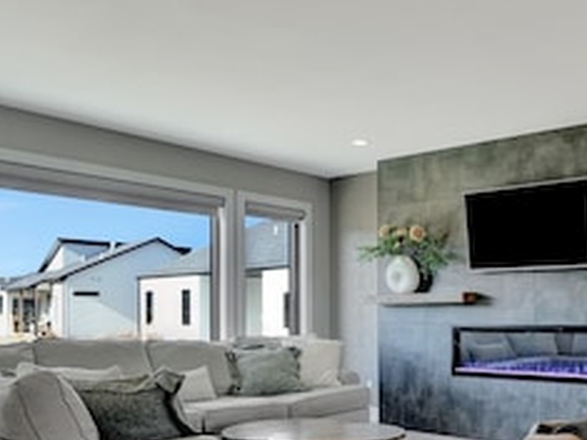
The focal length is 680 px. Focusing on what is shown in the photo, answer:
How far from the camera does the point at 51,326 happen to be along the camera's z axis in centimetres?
619

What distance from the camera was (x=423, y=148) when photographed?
249 inches

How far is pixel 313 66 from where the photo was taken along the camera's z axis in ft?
14.4

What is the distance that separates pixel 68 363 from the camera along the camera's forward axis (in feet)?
17.0

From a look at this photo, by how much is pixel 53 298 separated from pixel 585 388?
440 cm

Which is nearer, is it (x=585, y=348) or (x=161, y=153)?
(x=585, y=348)

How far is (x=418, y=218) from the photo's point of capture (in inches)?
252

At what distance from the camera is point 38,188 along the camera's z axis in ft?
19.6

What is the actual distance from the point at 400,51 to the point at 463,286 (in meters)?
2.62

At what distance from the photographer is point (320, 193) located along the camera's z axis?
772cm

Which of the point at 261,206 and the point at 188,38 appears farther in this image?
the point at 261,206

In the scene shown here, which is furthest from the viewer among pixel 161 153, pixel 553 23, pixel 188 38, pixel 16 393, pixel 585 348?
pixel 161 153

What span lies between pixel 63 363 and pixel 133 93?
1.92 metres

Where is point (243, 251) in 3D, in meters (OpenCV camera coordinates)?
(-0.41, 0.33, 6.90)

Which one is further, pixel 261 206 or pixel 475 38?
pixel 261 206

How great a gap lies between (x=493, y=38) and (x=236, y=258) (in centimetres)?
374

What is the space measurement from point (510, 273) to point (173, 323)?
321 centimetres

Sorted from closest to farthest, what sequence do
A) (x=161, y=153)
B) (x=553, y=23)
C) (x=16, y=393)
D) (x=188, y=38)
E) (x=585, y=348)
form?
(x=16, y=393) < (x=553, y=23) < (x=188, y=38) < (x=585, y=348) < (x=161, y=153)

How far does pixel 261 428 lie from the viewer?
4063 millimetres

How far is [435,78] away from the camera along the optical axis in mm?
4423

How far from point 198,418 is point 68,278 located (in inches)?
85.5

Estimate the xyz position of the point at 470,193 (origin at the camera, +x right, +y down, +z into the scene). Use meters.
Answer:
(1.56, -0.24, 5.85)

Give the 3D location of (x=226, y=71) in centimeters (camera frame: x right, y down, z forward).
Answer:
(-35, -88, 462)
